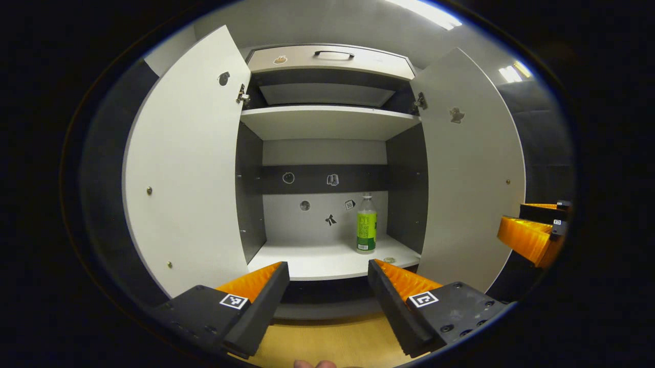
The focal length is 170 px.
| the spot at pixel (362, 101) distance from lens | 56.0 centimetres |
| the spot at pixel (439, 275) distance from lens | 26.8 centimetres |
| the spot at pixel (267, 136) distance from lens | 53.4 centimetres |
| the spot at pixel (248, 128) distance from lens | 42.1 centimetres |
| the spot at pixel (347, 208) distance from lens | 62.3 centimetres |
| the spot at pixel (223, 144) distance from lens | 26.0 centimetres |
